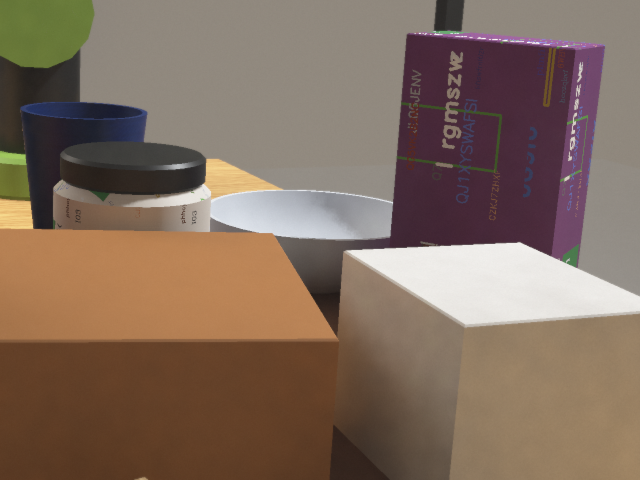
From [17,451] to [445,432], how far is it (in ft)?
0.509

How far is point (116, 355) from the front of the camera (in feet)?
1.293

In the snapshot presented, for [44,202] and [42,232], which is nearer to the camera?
[42,232]

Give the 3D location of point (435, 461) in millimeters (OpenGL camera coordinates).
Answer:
(44, -84, -420)

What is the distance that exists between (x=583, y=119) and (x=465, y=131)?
0.215 feet

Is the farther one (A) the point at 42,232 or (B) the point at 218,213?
(B) the point at 218,213

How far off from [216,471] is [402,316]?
0.095m

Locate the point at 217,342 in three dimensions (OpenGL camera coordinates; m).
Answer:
(-0.037, -0.037, -0.400)

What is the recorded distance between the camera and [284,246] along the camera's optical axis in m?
0.664

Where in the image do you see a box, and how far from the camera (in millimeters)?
(495, 141), 598 millimeters

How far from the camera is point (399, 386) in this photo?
0.446 metres

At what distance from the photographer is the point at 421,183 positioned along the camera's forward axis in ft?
2.044

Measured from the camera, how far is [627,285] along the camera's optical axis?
3870mm

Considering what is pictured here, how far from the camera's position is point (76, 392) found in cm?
39.5

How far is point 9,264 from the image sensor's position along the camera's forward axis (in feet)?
1.564

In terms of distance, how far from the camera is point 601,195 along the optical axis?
17.970 feet

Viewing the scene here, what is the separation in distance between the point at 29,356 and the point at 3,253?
117mm

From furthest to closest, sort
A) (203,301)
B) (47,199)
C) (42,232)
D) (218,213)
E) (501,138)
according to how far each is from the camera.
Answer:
(218,213) → (47,199) → (501,138) → (42,232) → (203,301)
